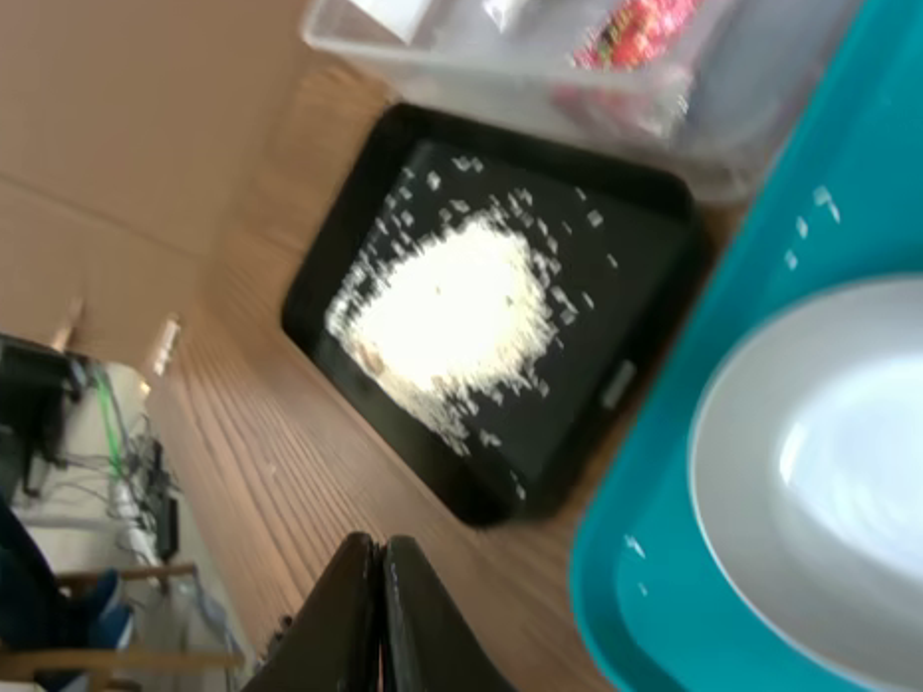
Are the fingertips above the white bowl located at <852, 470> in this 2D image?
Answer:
No.
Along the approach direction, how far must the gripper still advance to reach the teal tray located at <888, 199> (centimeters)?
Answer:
17.7cm ahead.
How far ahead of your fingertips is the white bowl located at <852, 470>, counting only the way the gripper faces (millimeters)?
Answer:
That'd be 117mm.
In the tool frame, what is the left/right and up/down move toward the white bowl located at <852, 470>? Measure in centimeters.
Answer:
It's 16.9cm right and 6.9cm down in the gripper's frame.
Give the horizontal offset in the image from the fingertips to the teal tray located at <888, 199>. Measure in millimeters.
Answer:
About 197mm right.
